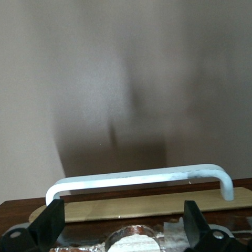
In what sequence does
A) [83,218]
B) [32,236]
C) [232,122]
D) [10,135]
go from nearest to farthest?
[32,236] → [83,218] → [232,122] → [10,135]

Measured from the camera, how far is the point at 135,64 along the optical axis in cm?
28.6

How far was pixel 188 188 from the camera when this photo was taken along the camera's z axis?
19.6 cm

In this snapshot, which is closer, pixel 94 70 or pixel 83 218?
pixel 83 218

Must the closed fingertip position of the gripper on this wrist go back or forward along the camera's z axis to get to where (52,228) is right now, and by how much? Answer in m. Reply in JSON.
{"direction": "back", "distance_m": 0.031}

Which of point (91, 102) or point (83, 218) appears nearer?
point (83, 218)

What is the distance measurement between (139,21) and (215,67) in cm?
12.0

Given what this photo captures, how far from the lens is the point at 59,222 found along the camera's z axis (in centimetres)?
14.7

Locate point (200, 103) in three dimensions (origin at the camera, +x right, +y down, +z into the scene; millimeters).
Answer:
(109, -32, 290)

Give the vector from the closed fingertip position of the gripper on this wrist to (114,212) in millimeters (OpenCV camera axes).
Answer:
(-9, 10, 11)

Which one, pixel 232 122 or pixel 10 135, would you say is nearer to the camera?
pixel 232 122

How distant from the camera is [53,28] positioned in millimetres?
285

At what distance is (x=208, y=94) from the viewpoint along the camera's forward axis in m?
0.28

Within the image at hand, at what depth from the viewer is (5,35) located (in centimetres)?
29.6

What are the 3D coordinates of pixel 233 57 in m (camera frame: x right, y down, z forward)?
(0.146, -0.093, 0.267)

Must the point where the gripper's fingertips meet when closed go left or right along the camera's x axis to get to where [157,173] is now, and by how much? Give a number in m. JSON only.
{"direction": "right", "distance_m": 0.028}

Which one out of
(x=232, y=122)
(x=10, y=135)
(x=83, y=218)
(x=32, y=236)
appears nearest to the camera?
(x=32, y=236)

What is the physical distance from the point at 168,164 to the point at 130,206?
158 millimetres

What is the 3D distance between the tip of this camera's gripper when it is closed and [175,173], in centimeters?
4.9

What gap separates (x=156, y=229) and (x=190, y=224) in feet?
0.13

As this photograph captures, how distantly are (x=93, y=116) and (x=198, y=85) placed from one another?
0.16 metres

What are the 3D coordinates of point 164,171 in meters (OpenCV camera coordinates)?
(0.034, 0.040, 0.173)

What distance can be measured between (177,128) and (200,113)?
0.133ft

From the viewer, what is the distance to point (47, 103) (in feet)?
1.04

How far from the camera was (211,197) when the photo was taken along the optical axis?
172mm

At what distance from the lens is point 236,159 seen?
306 millimetres

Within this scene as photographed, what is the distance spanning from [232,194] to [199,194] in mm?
27
